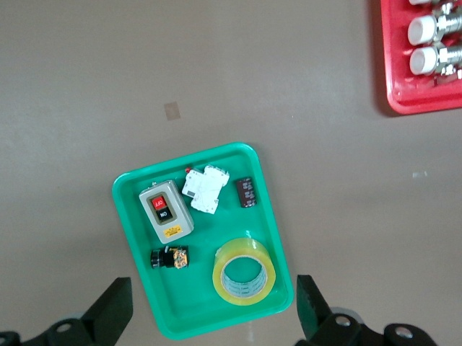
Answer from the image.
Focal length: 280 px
vertical offset of the tape at (249, 292) from the tool axis in the end effector's frame (cm)? Answer in JSON. Positive means down. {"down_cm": 18}
Does the tape at (249, 292) lie left or right of the jaws? Answer in JSON. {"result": "right"}
In this picture, the green tray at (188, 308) is left of the gripper or right? Answer in JSON. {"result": "left"}
Estimate how much forward motion is left before the fingertips draw even with the green tray. Report lengths in cm. Answer in JSON. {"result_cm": 37}
Please tell me how far I should go up or down in the end effector's frame to center on the green tray. Report lengths in cm. Answer in JSON. Use signs: + is down. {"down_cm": 23}
Can you tell how far the tape at (249, 292) is from the camera (cm)? Answer in JSON. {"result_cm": 51}
